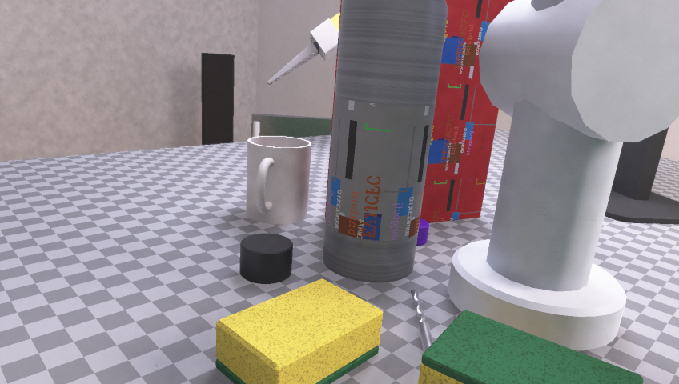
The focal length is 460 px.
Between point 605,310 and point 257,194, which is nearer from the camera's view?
point 605,310

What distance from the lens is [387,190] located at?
1.264 ft

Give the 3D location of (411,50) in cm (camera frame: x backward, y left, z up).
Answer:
(-35.5, -5.5, 10.9)

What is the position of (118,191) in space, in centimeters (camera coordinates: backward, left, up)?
(-59.6, 28.4, 0.1)

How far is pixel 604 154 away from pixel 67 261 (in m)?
0.434

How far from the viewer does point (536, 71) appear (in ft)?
1.003

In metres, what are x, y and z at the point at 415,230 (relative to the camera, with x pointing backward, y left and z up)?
(-0.419, -0.069, -0.035)

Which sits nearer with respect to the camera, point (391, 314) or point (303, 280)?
point (391, 314)

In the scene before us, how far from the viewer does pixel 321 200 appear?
62.7cm

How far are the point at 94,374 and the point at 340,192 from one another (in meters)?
0.221

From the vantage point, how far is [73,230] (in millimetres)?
466

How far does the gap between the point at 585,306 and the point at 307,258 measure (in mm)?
237

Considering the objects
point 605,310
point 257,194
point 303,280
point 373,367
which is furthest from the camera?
point 257,194

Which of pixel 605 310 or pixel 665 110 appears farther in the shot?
pixel 605 310

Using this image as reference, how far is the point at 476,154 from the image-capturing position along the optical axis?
57.4 centimetres

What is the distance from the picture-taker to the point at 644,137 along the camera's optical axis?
299 millimetres

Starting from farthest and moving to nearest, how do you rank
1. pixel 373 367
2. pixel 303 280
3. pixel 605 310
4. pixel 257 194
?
1. pixel 257 194
2. pixel 303 280
3. pixel 605 310
4. pixel 373 367

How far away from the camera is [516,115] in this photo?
1.130ft

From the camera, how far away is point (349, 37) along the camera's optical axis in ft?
1.208

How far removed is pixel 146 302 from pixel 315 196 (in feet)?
1.062

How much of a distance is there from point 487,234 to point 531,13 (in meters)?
0.290

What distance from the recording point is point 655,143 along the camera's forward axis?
2.293 ft

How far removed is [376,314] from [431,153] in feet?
0.940
